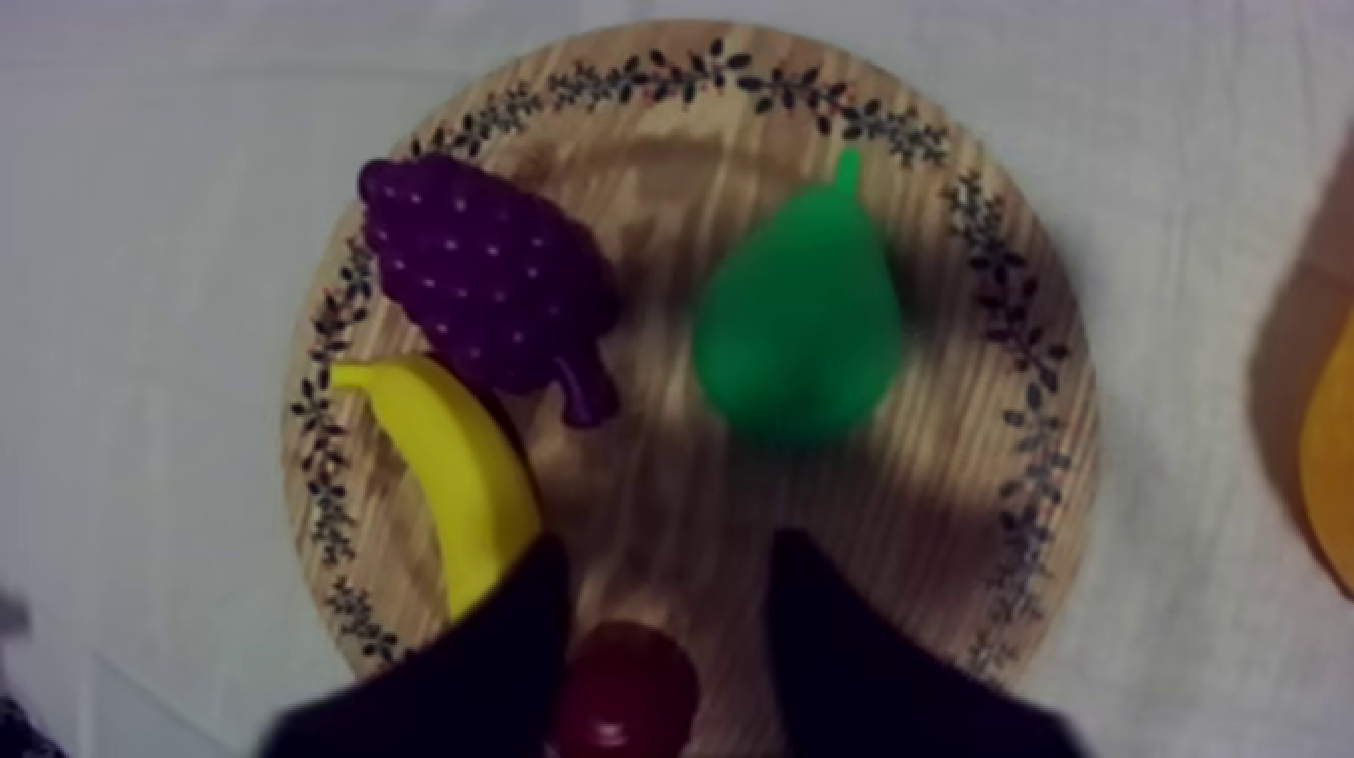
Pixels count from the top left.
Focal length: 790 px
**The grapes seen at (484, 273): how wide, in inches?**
That'd be about 2.5 inches.

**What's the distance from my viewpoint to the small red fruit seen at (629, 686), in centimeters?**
It's about 22.8 centimeters away.

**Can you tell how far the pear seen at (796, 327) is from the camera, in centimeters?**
I'd say 20.8 centimeters.

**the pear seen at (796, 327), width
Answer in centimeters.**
roughly 5.9 centimeters

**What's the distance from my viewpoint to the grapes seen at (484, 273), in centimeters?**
That's 23.6 centimeters.

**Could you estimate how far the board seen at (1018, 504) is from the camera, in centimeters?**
Roughly 23.6 centimeters from the viewpoint.

